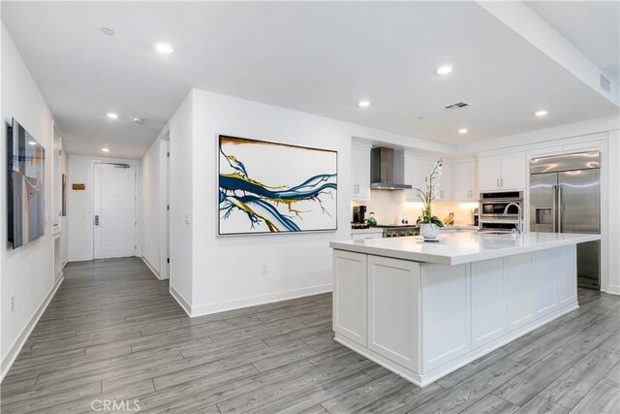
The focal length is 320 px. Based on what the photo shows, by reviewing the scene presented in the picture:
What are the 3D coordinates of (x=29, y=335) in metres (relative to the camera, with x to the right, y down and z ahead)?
(-2.68, 1.23, 3.03)

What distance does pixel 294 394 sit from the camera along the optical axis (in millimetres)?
2096

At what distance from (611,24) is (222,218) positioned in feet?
13.7

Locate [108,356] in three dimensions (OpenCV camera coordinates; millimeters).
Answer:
(-1682, 1249, 2648)

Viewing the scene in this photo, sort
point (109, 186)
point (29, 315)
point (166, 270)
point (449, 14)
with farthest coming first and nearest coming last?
point (109, 186)
point (166, 270)
point (29, 315)
point (449, 14)

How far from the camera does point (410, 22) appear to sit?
2312 millimetres

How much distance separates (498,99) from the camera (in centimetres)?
390

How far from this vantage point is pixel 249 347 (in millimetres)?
2799

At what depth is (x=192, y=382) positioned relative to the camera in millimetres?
2236

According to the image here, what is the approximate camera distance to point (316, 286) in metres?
4.57

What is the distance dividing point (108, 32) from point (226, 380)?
276 centimetres

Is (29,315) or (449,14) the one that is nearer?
(449,14)

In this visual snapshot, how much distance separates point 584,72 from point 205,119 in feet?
13.6

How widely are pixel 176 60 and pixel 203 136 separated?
0.94m

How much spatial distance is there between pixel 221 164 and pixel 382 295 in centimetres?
239

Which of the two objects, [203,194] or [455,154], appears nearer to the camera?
[203,194]

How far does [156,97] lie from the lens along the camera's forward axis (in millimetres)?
3850

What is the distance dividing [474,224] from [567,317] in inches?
144

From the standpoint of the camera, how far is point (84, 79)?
132 inches

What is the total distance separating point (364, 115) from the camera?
4.63 m

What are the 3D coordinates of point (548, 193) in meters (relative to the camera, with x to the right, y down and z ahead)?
(4.02, -0.23, 5.33)

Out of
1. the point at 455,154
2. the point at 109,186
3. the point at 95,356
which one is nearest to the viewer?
the point at 95,356

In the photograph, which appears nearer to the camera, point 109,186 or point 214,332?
point 214,332
